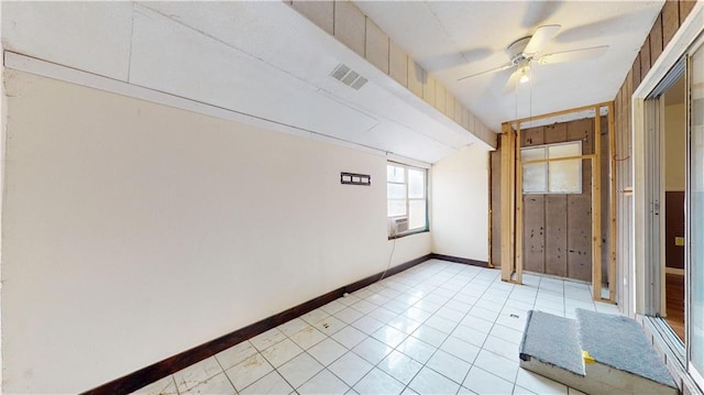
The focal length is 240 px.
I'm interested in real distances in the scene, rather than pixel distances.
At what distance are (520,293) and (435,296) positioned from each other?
1.31 metres

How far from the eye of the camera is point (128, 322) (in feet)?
5.94

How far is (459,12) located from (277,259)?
2.75m

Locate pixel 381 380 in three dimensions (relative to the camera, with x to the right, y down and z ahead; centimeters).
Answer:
(23, 143, 191)

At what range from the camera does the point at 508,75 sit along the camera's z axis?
8.39ft

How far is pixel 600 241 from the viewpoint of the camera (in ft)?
11.3

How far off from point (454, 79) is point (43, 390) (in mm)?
4090

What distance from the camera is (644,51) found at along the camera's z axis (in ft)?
6.85

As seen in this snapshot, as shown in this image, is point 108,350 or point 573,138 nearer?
point 108,350

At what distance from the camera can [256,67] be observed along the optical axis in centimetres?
199

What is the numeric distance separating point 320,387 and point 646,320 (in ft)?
9.56

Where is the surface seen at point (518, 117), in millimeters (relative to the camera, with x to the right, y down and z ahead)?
(2624, -1264, 3852)

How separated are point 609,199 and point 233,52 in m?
4.84

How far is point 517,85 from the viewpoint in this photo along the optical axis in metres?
2.60

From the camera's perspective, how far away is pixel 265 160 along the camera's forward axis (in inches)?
105

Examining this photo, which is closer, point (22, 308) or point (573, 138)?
point (22, 308)

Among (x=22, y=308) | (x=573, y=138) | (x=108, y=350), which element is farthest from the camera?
(x=573, y=138)

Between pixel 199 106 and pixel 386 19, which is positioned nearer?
pixel 386 19

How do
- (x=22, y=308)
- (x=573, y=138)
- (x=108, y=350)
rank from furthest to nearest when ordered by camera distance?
(x=573, y=138) → (x=108, y=350) → (x=22, y=308)

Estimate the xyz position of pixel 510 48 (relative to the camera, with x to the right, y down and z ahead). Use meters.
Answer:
(1.34, -1.25, 2.06)

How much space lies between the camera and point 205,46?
5.60ft

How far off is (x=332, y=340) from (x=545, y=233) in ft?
13.9

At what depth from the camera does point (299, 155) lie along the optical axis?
298 centimetres
